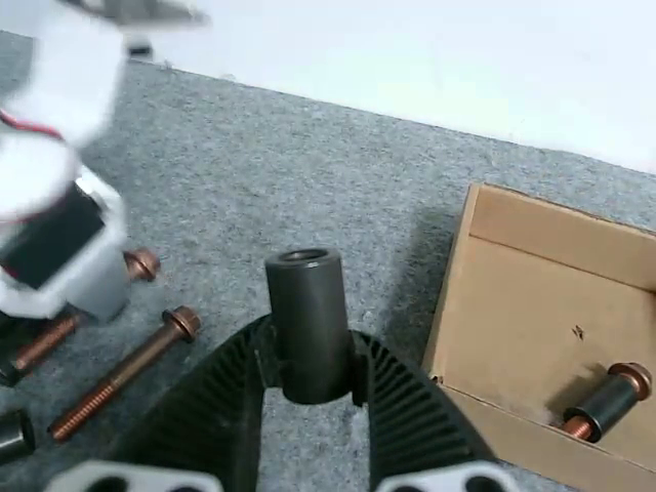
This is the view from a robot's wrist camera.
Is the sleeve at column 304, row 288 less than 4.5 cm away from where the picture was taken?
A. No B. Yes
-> A. No
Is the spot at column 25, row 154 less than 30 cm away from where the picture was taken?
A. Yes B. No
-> A. Yes
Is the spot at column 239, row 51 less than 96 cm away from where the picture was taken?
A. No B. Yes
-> B. Yes
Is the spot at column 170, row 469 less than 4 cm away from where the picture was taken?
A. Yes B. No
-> B. No
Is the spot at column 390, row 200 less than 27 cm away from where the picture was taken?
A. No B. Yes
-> A. No
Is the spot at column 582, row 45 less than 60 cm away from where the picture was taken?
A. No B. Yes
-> B. Yes
